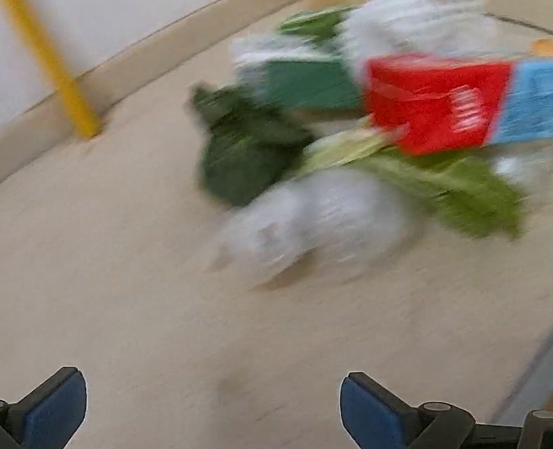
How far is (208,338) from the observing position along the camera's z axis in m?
0.25

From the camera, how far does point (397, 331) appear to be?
0.23 meters

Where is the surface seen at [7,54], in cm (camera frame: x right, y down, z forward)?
(-23.6, -15.9, 38.7)

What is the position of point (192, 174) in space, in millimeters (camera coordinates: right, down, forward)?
(-60, -36, 354)

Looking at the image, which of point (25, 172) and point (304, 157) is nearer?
point (304, 157)

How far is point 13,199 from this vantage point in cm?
39.2

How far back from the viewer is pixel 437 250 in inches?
10.19

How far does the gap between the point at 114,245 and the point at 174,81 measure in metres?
0.22

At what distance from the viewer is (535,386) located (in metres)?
0.19

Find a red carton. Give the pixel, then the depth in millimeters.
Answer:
[438, 103], 219 millimeters

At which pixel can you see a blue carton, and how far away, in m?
[541, 103], 0.221 m

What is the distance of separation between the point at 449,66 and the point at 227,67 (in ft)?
0.96

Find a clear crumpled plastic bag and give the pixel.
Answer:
[318,220]

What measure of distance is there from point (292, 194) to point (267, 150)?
0.05 m

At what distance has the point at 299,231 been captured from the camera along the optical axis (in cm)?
23.8

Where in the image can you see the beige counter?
[118, 320]

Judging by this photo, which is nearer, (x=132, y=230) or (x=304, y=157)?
(x=304, y=157)

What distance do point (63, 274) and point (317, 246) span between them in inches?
6.85

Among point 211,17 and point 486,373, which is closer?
point 486,373

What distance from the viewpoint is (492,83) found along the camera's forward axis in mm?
216

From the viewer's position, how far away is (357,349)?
0.23 meters
